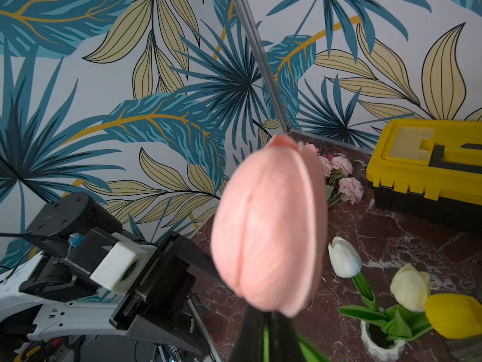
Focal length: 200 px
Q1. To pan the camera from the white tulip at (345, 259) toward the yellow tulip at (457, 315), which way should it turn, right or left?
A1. Right.

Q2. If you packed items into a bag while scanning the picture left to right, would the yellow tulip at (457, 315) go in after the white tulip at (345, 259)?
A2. Yes.

